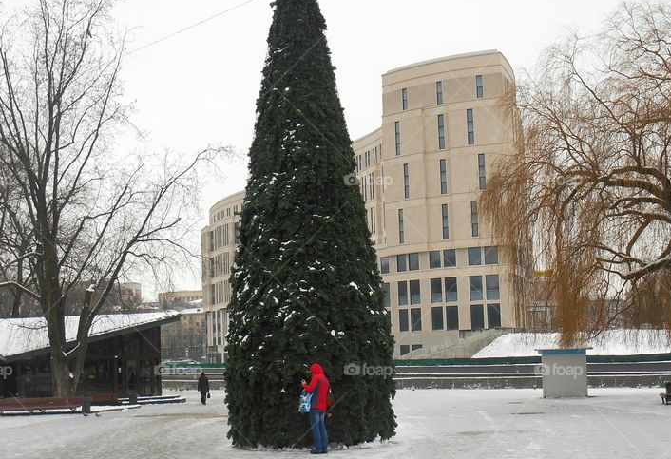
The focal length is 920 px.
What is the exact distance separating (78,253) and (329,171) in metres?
21.9

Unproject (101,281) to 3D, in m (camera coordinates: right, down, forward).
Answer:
(-9.34, 2.08, 36.96)

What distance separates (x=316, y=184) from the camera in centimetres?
1756

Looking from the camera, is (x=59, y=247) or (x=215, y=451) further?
(x=59, y=247)

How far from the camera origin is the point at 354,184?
1803 centimetres

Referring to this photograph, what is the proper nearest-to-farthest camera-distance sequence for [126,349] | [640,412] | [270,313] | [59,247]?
[270,313] → [640,412] → [59,247] → [126,349]

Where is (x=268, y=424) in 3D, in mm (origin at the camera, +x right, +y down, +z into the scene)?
(-1217, 3541, 16871)

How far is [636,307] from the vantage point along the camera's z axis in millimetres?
28094

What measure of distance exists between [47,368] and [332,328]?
2820cm

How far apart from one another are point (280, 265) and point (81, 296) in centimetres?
4702

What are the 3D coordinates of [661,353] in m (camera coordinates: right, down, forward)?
(18.57, 7.03, 52.33)

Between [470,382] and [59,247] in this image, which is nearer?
[59,247]

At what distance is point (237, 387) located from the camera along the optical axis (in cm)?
1726

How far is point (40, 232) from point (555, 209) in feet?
65.9

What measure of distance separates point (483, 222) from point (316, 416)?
15234 mm

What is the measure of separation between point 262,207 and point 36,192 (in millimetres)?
21277

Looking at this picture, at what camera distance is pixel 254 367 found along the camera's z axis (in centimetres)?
1688

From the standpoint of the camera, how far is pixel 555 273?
25.9m

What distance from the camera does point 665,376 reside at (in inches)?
1598

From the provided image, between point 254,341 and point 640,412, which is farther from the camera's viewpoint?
point 640,412

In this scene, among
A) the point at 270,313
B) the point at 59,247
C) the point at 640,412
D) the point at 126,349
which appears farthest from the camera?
the point at 126,349

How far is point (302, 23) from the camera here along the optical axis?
18.5 meters

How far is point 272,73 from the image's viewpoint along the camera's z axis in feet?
60.5
